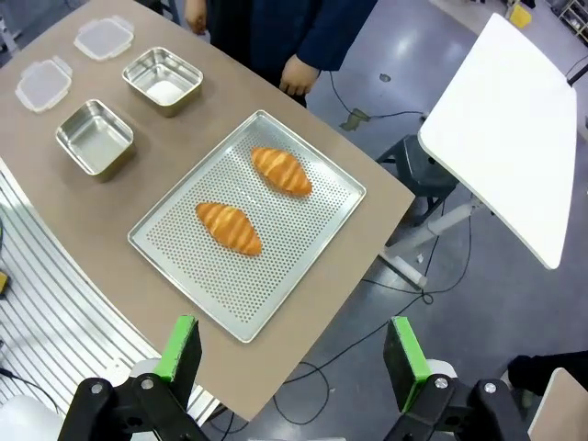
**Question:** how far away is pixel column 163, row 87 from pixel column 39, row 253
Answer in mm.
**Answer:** 517

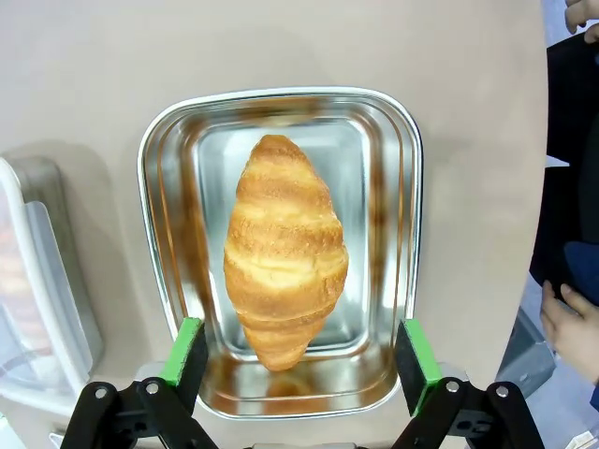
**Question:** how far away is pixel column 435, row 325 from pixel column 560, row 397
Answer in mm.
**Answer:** 2264

